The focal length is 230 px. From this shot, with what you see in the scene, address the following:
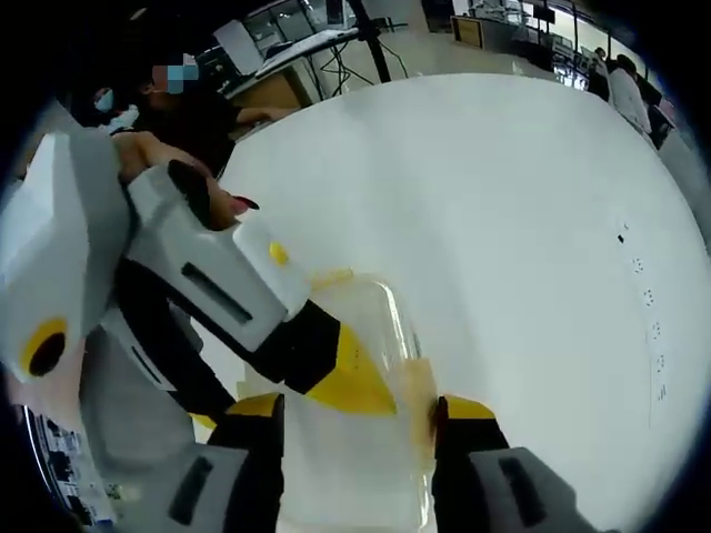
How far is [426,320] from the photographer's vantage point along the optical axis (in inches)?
7.38

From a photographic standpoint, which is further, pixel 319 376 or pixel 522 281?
pixel 522 281

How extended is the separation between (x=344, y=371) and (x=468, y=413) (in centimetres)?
6.1

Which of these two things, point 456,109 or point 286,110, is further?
point 286,110

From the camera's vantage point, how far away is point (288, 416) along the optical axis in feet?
0.619

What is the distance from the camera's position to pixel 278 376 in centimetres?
7.1

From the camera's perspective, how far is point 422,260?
207 millimetres

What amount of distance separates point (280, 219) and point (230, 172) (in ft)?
0.819

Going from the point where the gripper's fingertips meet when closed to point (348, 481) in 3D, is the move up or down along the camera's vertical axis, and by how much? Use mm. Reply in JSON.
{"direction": "down", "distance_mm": 115}

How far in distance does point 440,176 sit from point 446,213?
0.057 m

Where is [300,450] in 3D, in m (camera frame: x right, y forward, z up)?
(-0.053, 0.174, -0.152)

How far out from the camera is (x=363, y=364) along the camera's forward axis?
7.9 centimetres

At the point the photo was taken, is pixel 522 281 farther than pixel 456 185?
No

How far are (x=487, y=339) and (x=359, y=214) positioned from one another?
17.7cm

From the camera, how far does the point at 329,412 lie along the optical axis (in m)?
0.181

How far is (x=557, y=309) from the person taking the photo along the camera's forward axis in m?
0.153

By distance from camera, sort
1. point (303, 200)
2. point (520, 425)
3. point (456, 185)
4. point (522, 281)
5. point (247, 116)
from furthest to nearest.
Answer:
point (247, 116), point (303, 200), point (456, 185), point (522, 281), point (520, 425)

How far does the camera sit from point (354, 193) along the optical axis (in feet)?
0.852

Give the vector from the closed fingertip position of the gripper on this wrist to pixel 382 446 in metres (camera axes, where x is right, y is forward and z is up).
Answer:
(0.009, 0.031, -0.076)

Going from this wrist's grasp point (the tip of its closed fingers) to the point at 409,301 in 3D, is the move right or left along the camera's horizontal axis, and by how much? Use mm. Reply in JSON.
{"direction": "right", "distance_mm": 33}

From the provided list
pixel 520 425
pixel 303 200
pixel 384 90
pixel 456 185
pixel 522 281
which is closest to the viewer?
pixel 520 425

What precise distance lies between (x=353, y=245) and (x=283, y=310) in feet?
0.586

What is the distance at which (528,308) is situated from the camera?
0.163 m

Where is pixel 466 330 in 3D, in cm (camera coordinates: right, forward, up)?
(8.8, 17.5, -3.6)

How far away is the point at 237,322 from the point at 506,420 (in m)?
0.197

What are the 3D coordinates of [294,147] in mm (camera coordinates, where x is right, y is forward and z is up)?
(-109, 347, 243)

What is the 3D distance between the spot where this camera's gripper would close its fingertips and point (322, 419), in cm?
9.1
